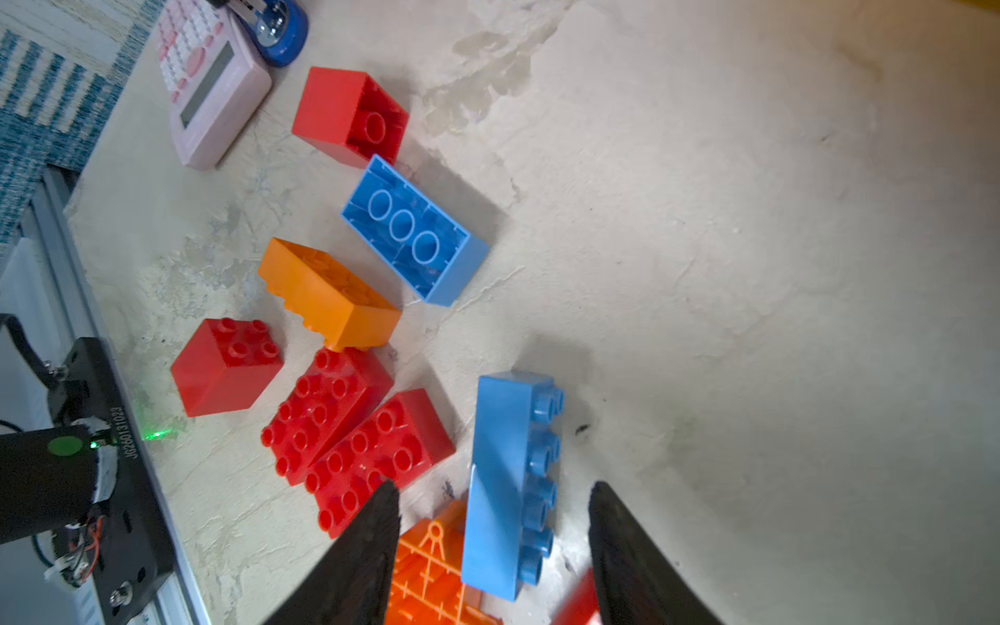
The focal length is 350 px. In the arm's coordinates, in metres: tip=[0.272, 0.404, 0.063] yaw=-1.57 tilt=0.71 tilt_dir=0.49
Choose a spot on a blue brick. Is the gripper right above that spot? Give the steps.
Blue brick: pixel (508, 487)
Spot straight below the gripper: (524, 482)
Error right in the picture ≈ -0.006 m
Error up in the picture ≈ -0.003 m
Picture right, in the arm's axes = (cos(yaw), sin(yaw)) = (cos(-1.57), sin(-1.57)) = (0.001, -1.000)
Picture up, in the arm's axes = (-sin(yaw), cos(yaw)) = (1.000, 0.001)
Move = error right * picture right + error up * picture up = -0.006 * (0.001, -1.000) + (-0.003) * (1.000, 0.001) = (-0.003, 0.006) m
Target = tip + move = (0.272, 0.404) + (-0.003, 0.006) = (0.269, 0.410) m
Distance to move = sqrt((-0.003)^2 + 0.006^2) = 0.007 m
Lined up (within 0.02 m)? 0.007 < 0.02, so yes
